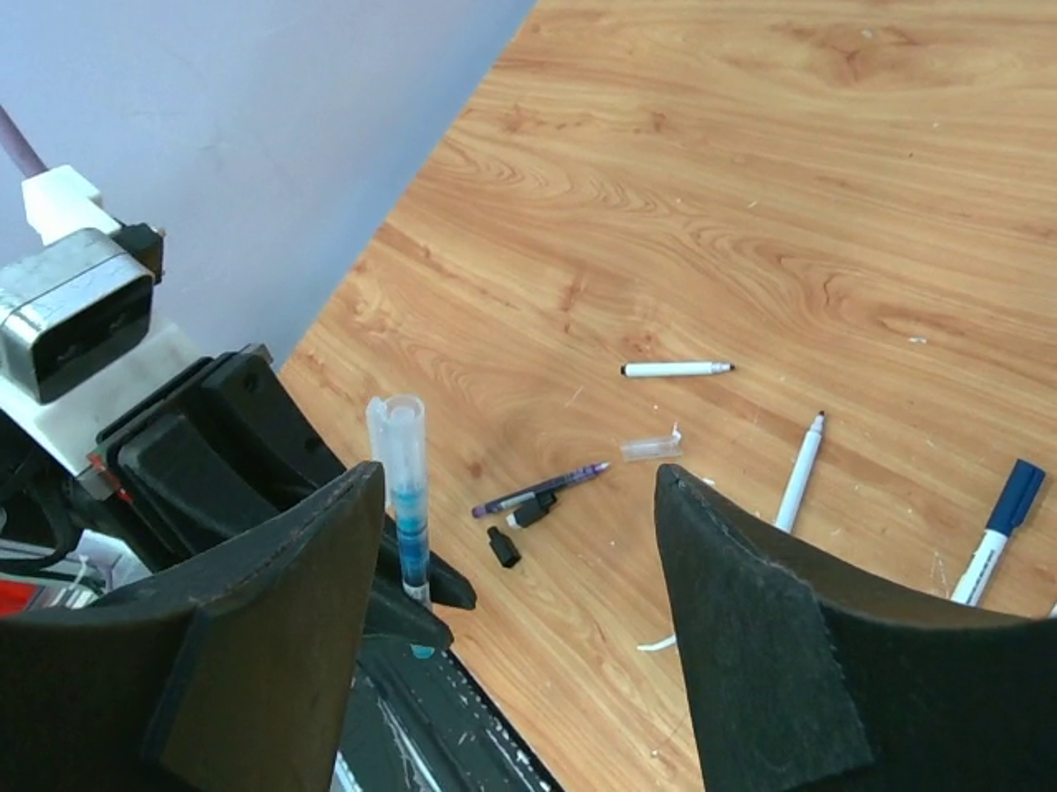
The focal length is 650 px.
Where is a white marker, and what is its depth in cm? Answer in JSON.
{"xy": [805, 461], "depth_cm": 38.8}
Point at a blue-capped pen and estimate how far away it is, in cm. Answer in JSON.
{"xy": [1026, 479], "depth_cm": 32.2}
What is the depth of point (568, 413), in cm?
50.8
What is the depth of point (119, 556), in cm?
75.3
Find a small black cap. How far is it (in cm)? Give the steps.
Position in the image: (501, 543)
Edges: (491, 529), (514, 565)
Apparent span = √((514 - 491)² + (565 - 529)²) = 43 px
Physical span ≈ 3.3 cm
Distance = focal length × physical span / apparent span = 650 × 3.3 / 43 = 49.9 cm
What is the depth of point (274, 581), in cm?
8.1
